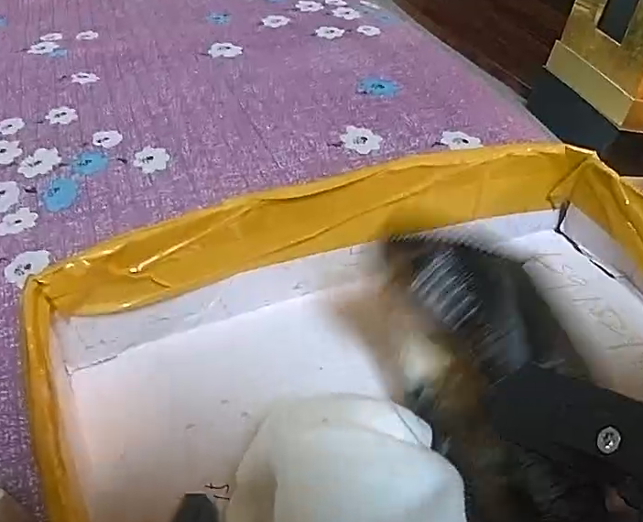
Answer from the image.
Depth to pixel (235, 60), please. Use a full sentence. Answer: The range from the camera to pixel (235, 60) is 0.353 m.
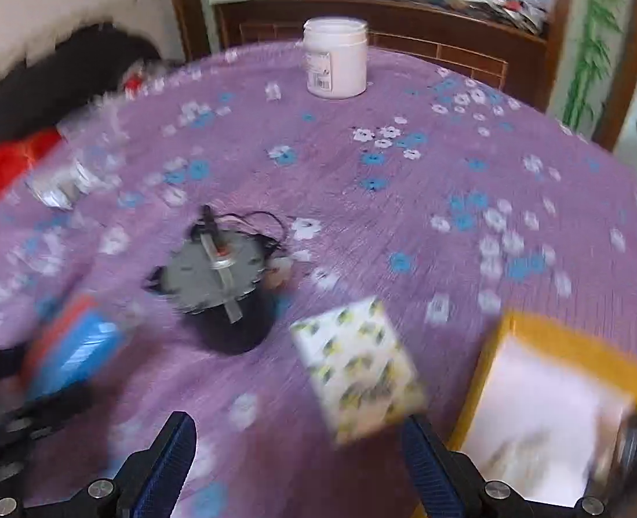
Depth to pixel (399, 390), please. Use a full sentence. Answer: The range from the camera to pixel (399, 390) is 0.168 m.
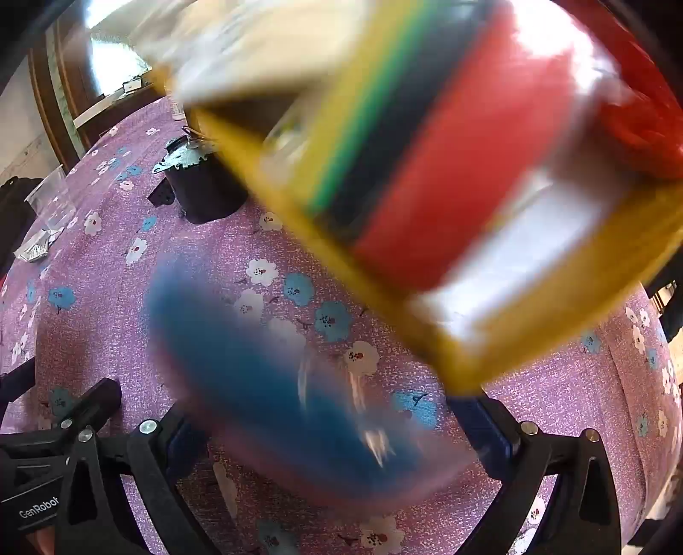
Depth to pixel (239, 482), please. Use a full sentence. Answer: The range from the camera to pixel (239, 482) is 0.085 m.
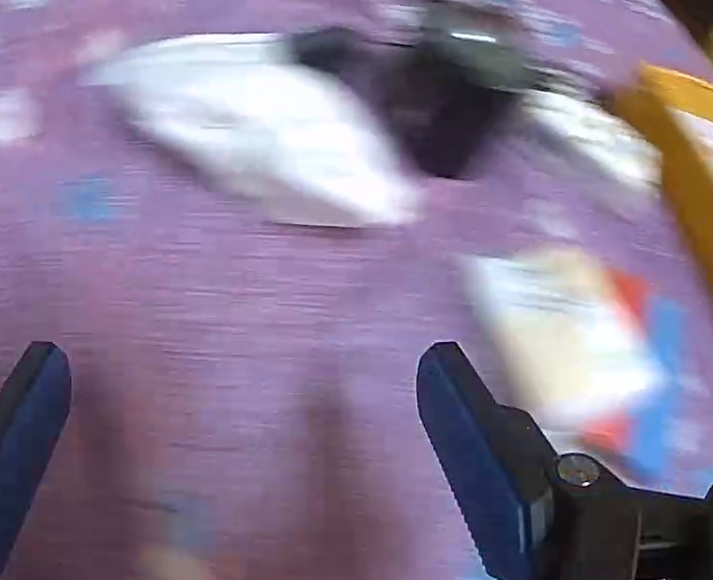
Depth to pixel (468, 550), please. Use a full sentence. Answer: The range from the camera to pixel (468, 550) is 0.156 m.
